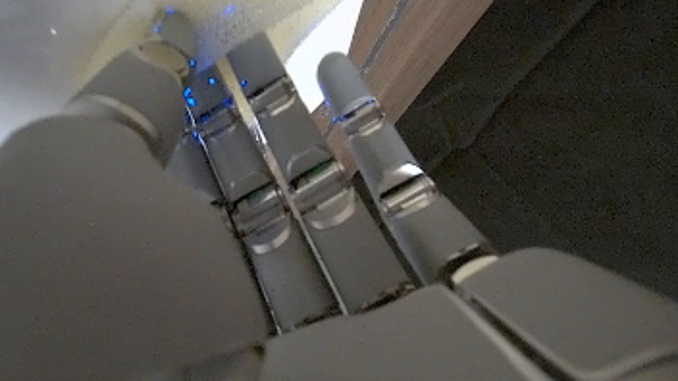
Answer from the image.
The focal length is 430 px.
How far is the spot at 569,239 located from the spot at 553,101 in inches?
About 7 inches.
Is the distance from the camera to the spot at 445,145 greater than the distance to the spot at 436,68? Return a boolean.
True
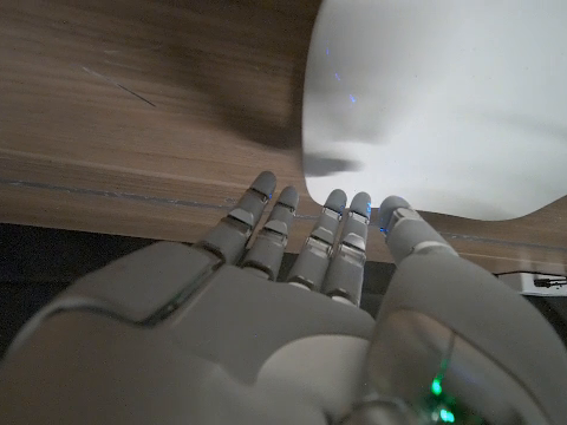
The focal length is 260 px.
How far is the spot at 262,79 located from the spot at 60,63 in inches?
About 4 inches.
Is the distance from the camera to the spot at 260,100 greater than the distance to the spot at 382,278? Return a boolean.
False
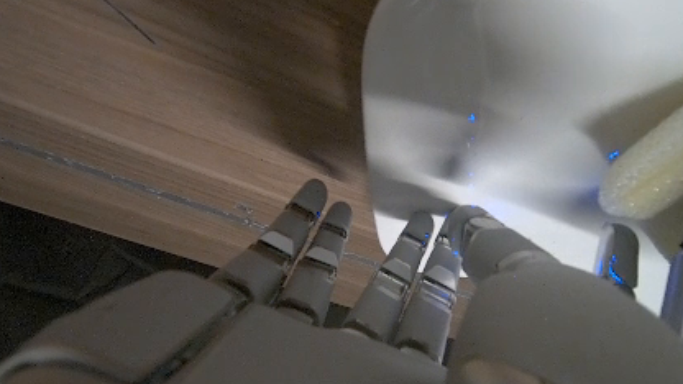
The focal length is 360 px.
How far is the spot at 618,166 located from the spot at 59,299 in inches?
About 26 inches.
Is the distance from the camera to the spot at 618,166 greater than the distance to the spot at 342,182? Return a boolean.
False
